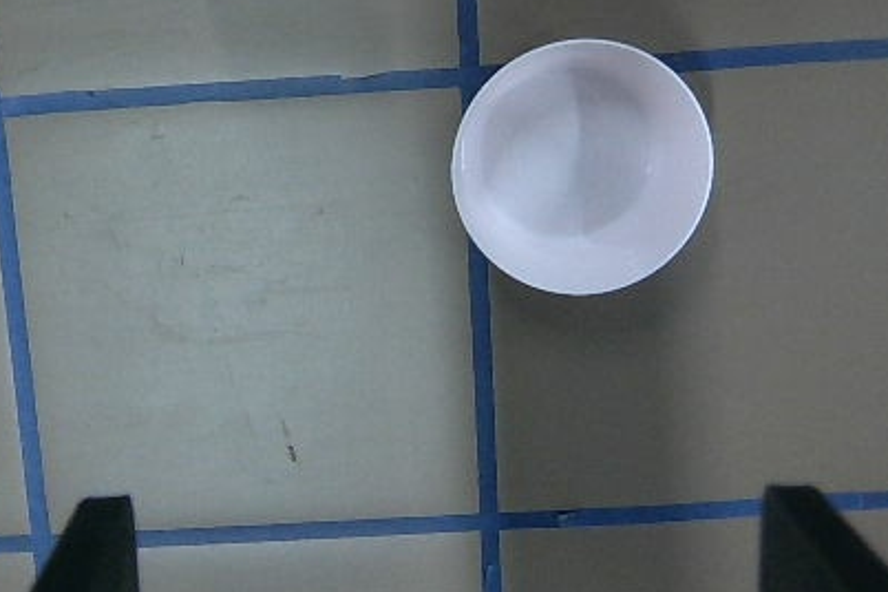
Q1. Which way and how far, horizontally and vertically, to line the fingers up with the pale pink bowl at 582,164?
A1. Needs 8.9 cm to the right and 1.2 cm up to point at the pale pink bowl at 582,164.

Q2. What distance along the pointing axis separates the jaws from the pale pink bowl at 582,164?
A2. 32.5 cm ahead.

